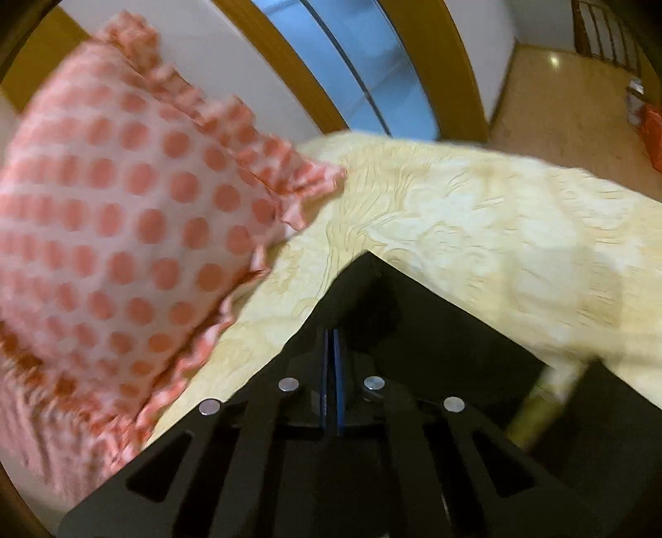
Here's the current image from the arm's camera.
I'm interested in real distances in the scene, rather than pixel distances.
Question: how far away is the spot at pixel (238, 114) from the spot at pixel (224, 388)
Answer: My estimate is 0.289 m.

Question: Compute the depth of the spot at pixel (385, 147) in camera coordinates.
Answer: Approximately 0.230 m.

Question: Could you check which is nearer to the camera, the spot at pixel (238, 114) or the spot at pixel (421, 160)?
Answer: It's the spot at pixel (421, 160).

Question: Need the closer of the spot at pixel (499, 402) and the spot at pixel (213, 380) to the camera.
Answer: Looks like the spot at pixel (499, 402).

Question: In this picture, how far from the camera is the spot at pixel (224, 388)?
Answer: It's roughly 0.179 m from the lens.

